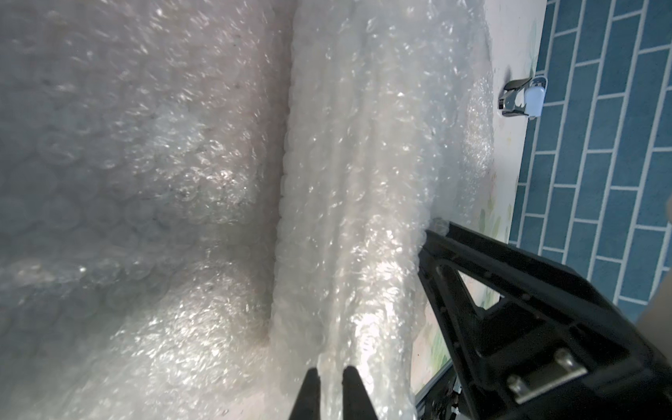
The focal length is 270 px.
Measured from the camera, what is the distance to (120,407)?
0.321 feet

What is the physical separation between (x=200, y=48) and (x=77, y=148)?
2.11 inches

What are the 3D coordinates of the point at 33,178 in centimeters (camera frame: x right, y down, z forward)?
(-8.9, -0.9, 7.7)

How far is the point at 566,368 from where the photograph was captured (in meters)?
0.094

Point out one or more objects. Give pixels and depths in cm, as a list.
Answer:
- staple remover [521, 99]: 39.9 cm

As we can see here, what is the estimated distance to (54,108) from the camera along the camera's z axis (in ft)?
0.257

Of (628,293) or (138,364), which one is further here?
(628,293)

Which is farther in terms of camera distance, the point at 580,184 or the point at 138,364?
the point at 580,184

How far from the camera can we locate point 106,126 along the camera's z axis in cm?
8.7

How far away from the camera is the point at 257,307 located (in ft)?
0.447

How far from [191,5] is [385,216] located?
10.3cm

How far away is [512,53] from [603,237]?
0.393m

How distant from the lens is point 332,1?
10.0cm

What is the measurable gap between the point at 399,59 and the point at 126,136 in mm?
98

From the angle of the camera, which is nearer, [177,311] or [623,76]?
[177,311]

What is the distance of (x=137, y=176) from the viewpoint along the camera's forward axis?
9.4cm

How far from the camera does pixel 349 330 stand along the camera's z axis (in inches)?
4.03

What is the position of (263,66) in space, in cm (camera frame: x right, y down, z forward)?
(-3.4, -6.1, 12.3)
